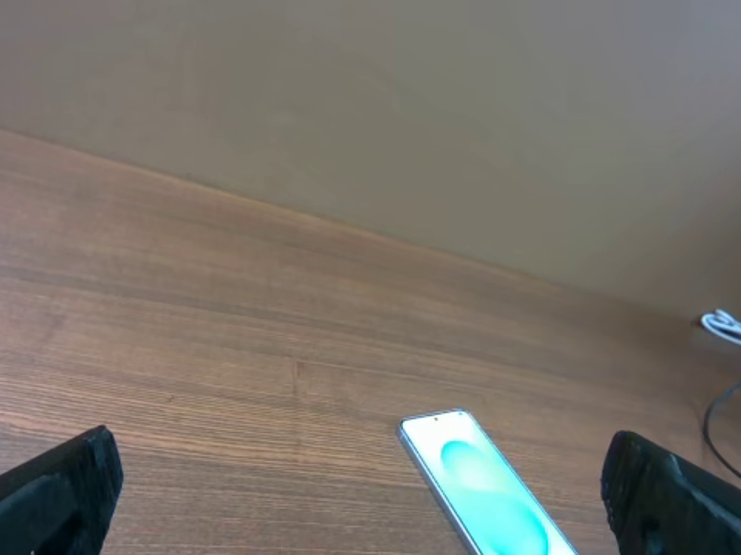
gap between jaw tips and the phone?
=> I estimate 26.8 cm.
